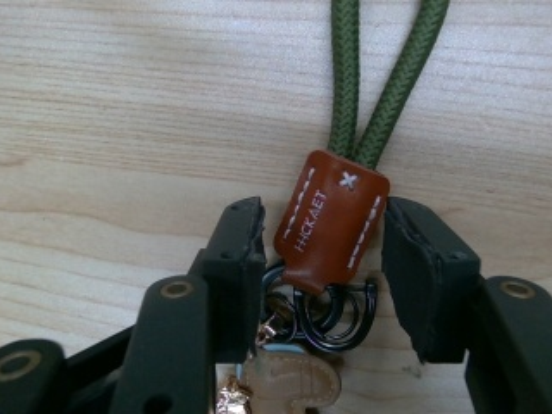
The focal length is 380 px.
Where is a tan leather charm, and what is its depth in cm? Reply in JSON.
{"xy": [292, 385], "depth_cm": 12.0}
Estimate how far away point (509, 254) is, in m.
0.112
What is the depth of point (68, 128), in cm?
11.7
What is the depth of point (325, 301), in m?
0.117
